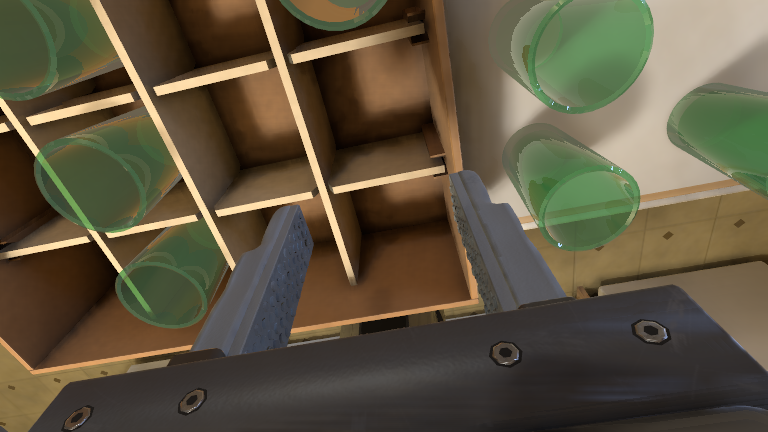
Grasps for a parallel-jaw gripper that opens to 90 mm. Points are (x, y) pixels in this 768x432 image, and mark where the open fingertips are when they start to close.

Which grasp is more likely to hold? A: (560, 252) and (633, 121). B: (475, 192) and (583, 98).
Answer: A

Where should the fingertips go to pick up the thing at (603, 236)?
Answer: [[515, 226], [619, 140]]

